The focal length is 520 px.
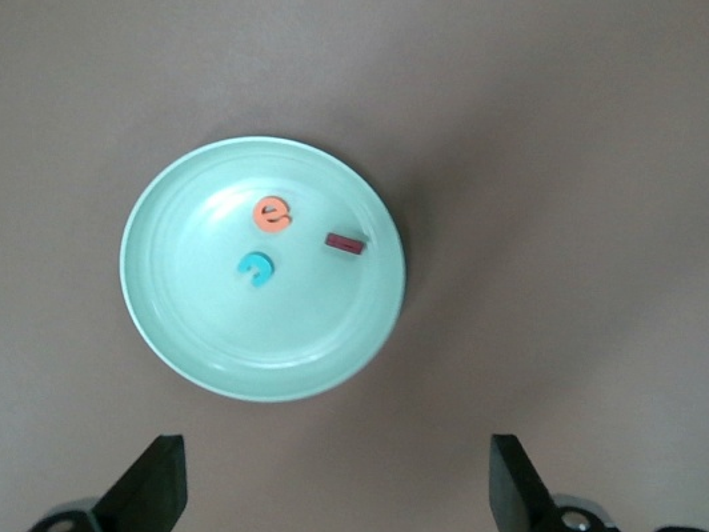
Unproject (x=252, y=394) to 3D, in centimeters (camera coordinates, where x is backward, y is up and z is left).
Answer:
(-39.7, -9.7, 7.7)

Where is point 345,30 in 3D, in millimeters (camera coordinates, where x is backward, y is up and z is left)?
(-344, 160, 6)

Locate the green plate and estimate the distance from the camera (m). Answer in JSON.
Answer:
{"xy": [181, 327], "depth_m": 0.389}

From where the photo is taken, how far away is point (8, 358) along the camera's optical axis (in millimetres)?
402

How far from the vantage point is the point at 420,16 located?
0.344 m

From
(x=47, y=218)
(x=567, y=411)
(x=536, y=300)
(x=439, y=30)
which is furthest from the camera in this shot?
(x=567, y=411)

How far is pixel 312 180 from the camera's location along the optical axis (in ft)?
1.189

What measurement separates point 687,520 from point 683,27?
1.444ft

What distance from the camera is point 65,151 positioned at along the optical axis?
359 mm

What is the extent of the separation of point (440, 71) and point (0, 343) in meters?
0.383

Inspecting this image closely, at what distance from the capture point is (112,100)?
0.351 metres

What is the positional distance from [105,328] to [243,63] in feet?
0.731

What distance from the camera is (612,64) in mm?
358

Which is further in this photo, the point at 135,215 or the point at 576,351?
the point at 576,351

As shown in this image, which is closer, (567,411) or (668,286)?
(668,286)

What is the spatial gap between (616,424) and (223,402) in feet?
1.108

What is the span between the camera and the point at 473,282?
402 mm

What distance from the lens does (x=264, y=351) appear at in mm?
403
